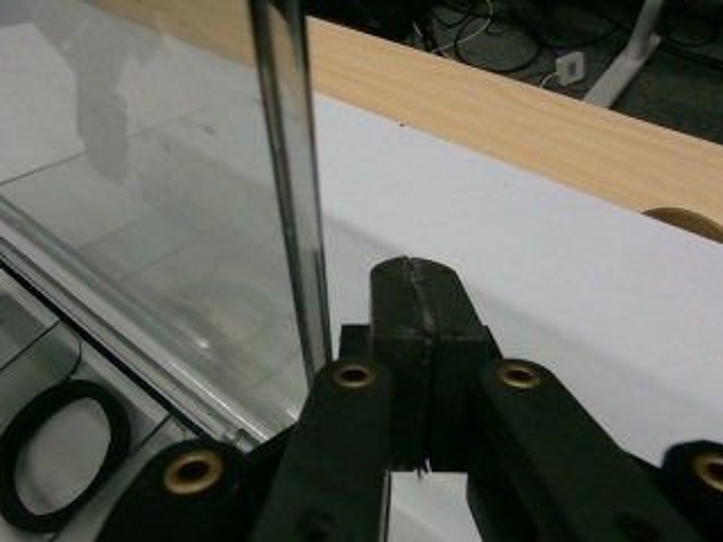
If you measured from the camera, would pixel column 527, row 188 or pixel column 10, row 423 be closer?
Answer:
Pixel column 10, row 423
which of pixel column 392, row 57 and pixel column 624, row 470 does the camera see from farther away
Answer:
Pixel column 392, row 57
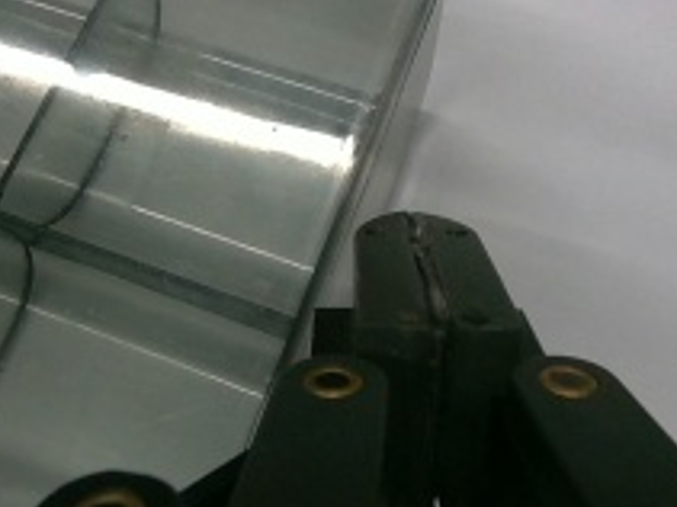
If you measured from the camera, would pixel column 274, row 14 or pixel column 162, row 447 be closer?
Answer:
Pixel column 162, row 447
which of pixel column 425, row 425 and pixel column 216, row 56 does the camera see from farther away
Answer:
Pixel column 216, row 56
